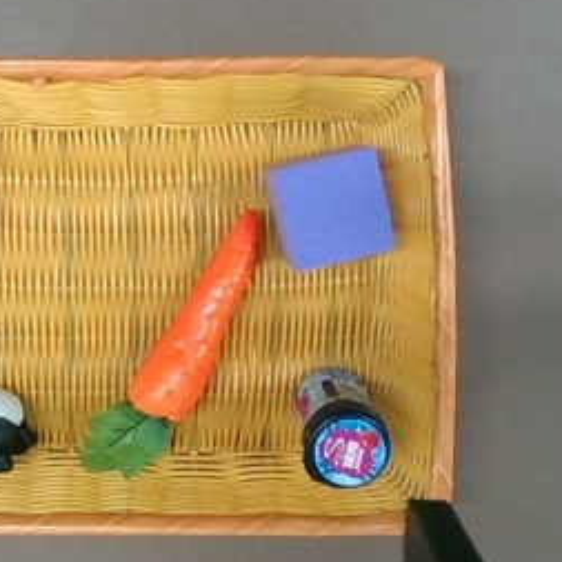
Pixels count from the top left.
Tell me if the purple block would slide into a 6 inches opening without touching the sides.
Yes.

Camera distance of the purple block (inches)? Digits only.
19.3

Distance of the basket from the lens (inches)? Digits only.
21.8

